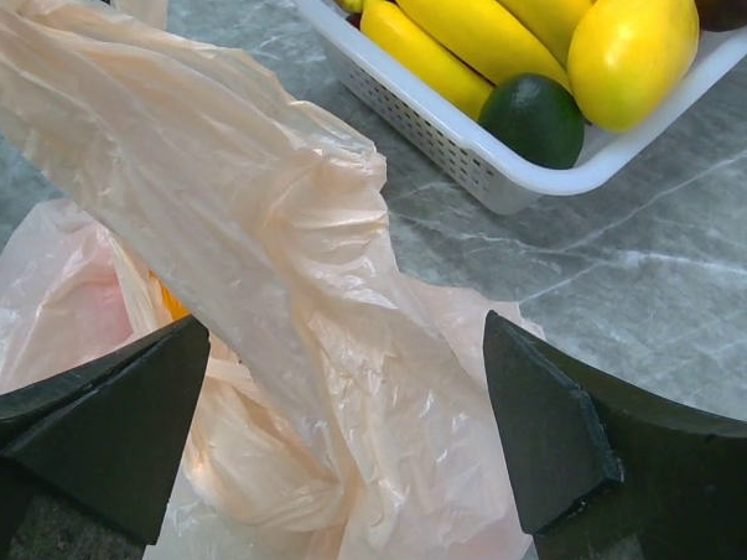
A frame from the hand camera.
(1) Does dragging the mango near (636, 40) rightward take it away from the middle of the image?
Solution: Yes.
(2) Pulling the mango toward the side edge of the photo it's closest to: right or left?
Solution: Right.
